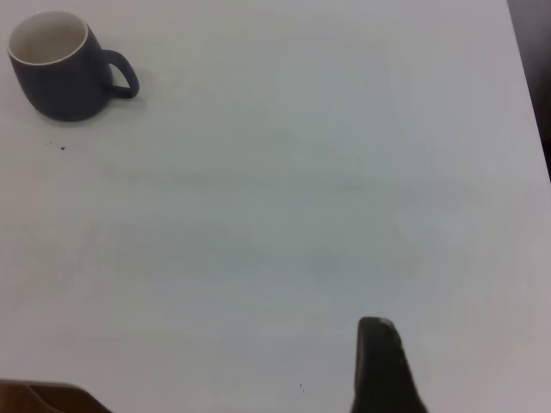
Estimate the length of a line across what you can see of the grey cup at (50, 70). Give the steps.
True size: about 9.5 cm
Edge pixels: (20, 85), (101, 47)
Size in the image = sqrt((101 - 20)^2 + (85 - 47)^2) = 89 px
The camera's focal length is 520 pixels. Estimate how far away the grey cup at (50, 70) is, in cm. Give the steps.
Distance = focal length * true size / size in the image = 520 * 9.5 / 89 = 55.5 cm
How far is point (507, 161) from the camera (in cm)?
56.0
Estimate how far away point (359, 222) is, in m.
0.527
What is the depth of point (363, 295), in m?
0.492
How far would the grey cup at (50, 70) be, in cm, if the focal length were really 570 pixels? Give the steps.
Distance = focal length * true size / size in the image = 570 * 9.5 / 89 = 60.8 cm
